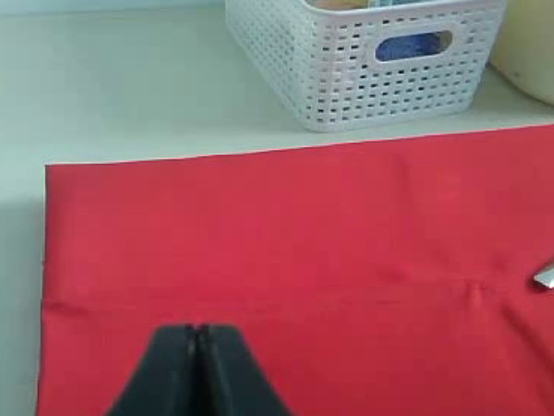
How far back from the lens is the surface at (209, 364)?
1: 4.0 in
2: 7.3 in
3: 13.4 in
1
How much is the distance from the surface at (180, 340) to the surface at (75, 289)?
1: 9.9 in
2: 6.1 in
1
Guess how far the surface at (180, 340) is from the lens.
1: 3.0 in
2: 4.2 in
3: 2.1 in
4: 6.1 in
2
